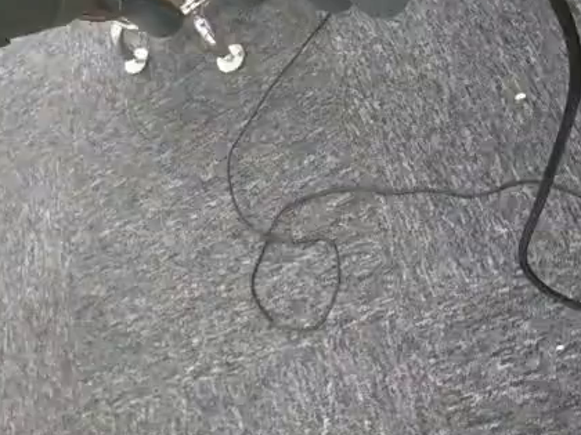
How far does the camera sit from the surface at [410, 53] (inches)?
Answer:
Somewhere near 29 in.
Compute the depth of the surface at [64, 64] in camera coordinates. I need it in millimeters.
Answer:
The camera is 1050 mm from the surface at [64, 64].
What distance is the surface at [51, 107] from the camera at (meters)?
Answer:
1.02 m.
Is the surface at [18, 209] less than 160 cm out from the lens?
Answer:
Yes.
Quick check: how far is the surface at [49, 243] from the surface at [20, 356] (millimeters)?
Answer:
~172 mm
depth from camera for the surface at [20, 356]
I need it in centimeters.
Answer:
Close to 85 cm.
